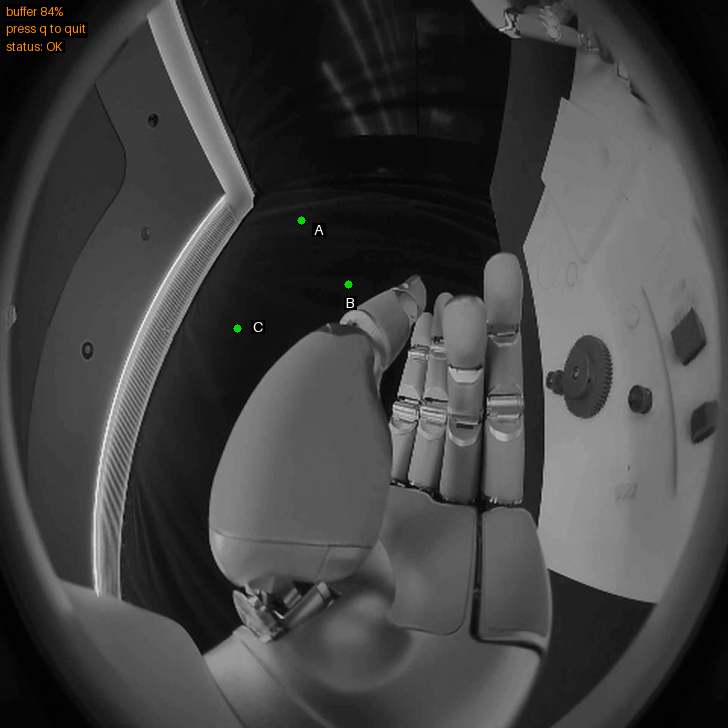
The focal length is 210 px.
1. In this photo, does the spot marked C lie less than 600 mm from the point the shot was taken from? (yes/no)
No.
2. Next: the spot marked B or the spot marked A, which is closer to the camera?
The spot marked B.
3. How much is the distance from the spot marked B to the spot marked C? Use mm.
Approximately 557 mm.
